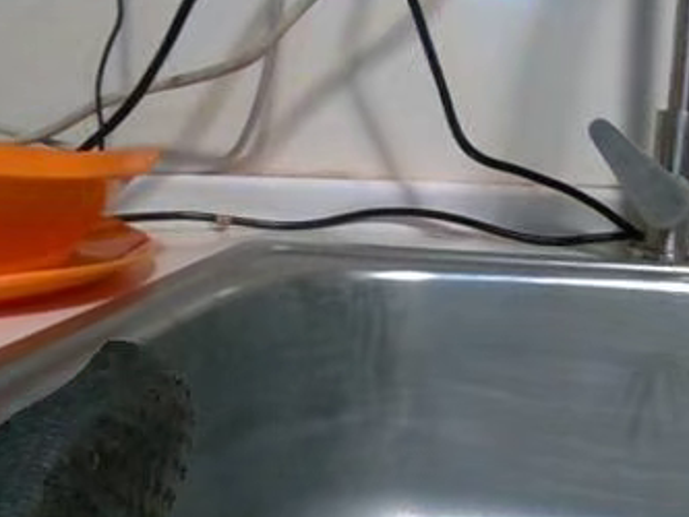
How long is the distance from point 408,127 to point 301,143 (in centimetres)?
8.1

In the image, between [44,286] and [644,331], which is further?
[644,331]

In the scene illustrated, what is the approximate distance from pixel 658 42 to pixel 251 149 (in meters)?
0.292

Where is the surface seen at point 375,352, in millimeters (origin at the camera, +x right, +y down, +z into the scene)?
(19, 57, 500)

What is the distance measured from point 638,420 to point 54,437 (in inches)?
18.09

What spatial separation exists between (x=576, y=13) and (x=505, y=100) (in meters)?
0.071

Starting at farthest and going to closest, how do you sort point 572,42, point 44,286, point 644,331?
point 572,42 > point 644,331 > point 44,286

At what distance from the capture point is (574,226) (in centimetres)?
55.6

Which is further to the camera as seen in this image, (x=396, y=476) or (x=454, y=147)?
(x=454, y=147)

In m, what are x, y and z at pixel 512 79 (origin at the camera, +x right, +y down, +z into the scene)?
(0.114, -0.120, 0.570)

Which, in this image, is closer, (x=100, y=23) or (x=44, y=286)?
(x=44, y=286)

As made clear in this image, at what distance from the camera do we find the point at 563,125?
56.7 cm

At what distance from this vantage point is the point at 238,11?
0.606 metres

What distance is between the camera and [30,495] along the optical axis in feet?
0.222

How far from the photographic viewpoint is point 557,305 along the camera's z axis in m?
0.486

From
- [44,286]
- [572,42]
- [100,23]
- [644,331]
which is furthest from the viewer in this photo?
[100,23]

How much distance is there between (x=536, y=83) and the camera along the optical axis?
22.29 inches

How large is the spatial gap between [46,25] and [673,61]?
0.448 meters

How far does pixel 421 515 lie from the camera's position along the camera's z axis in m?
0.508

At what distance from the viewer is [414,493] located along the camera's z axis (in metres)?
0.511

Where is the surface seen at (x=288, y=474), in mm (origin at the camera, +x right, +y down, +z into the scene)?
(-32, 126, 483)

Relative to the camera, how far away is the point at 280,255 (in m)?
0.530

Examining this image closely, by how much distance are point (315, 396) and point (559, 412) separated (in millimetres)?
147
